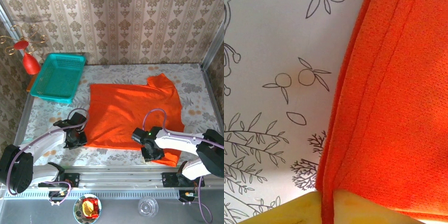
distance between the t-shirt at pixel (431, 91) and the spot at pixel (302, 199) - 2.6 inches.
the spot at pixel (275, 154) distance from lens - 4.0 inches.
viewer distance to the spot at pixel (251, 86) - 3.6 inches.
farther from viewpoint the spot at pixel (302, 199) vs the spot at pixel (388, 173) - The spot at pixel (388, 173).
distance camera to the t-shirt at pixel (431, 91) - 3.9 inches.
the spot at pixel (226, 139) distance from lens - 3.8 inches.
point-to-point distance the spot at pixel (246, 163)–the spot at pixel (251, 86) - 1.4 inches.
depth at the spot at pixel (246, 163) - 4.0 inches.
